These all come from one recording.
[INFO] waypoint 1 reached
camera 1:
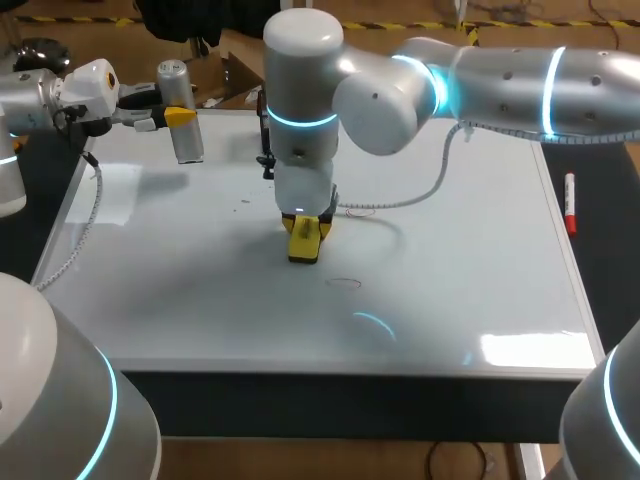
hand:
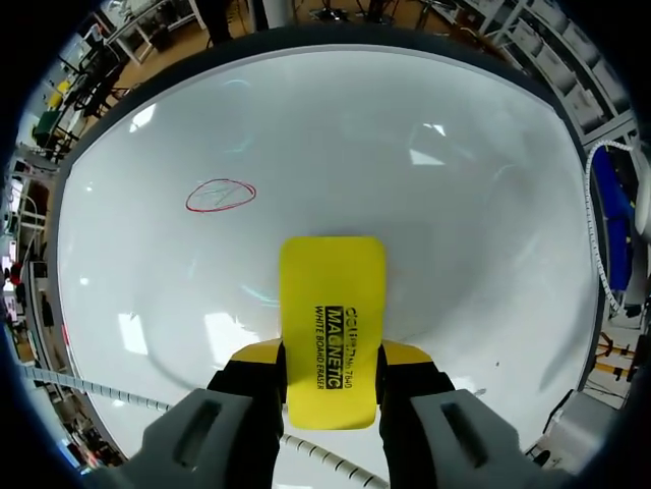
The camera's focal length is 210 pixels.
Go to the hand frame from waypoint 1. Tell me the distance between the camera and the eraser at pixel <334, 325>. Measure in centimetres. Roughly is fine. 9
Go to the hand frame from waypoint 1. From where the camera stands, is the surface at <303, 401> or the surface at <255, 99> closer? surface at <303, 401>
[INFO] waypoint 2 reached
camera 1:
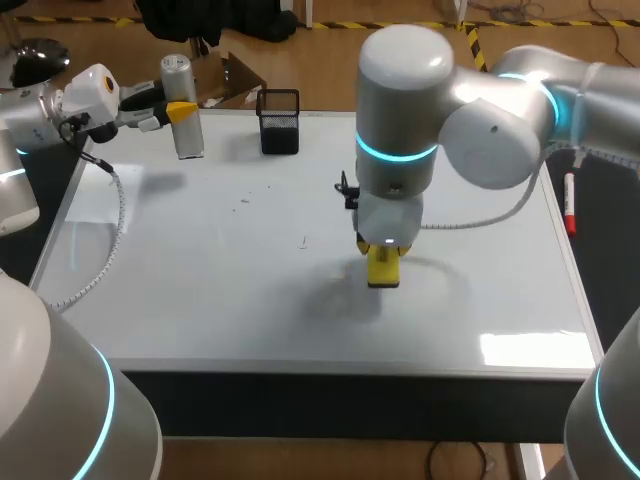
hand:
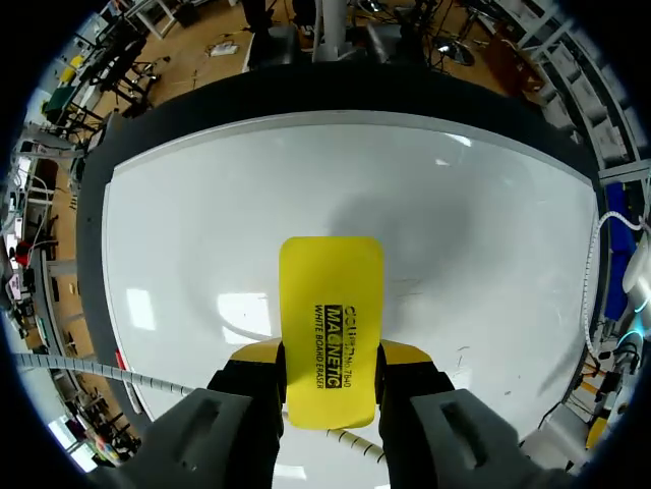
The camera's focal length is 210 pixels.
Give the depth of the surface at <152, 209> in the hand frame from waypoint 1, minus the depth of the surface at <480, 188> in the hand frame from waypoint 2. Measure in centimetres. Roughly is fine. -4
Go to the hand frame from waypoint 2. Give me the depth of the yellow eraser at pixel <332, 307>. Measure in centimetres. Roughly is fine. 9
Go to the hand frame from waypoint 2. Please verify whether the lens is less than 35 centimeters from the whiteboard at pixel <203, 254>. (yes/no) Yes.
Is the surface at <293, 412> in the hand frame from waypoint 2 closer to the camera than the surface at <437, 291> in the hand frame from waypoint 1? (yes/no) Yes.
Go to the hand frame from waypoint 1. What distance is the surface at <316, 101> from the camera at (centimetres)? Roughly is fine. 13
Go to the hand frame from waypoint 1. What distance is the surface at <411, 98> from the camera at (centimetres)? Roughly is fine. 13
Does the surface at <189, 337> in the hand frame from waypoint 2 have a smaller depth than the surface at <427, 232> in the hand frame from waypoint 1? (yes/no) No.
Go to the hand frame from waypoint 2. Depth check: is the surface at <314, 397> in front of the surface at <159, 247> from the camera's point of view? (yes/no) Yes.
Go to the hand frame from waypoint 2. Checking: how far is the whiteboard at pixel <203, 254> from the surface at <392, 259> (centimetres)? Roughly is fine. 16
